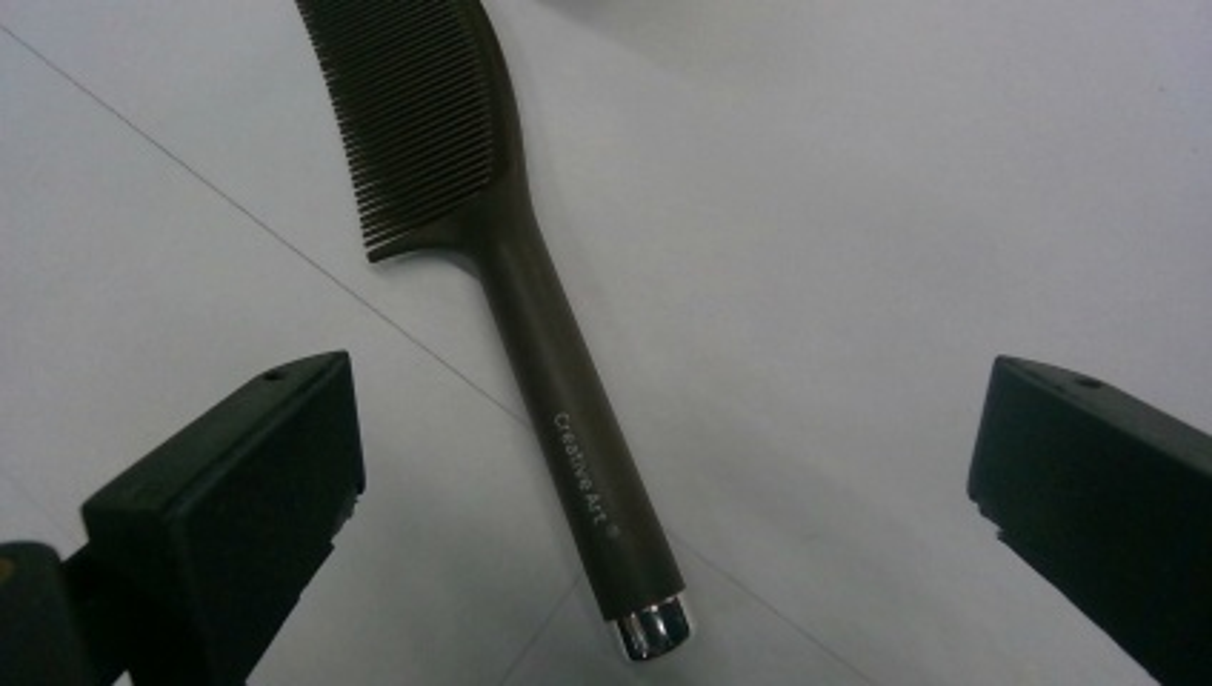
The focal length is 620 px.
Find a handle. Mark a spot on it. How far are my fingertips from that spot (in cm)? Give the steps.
Where the fingertips would meet: at (653, 390), depth: about 11.2 cm
Handle: at (630, 564), depth: about 12.7 cm
Forward = object depth - fingertip depth = 12.7 - 11.2 = 1.5 cm
Right of the fingertips: about -0.4 cm
Down from the fingertips: about 3.7 cm
Total distance = sqrt(forward^2 + right^2 + down^2) = sqrt(1.5^2 + (-0.4)^2 + 3.7^2) = 4.0 cm
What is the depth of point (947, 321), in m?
0.155
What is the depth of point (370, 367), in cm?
16.3
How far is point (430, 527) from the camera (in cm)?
15.2
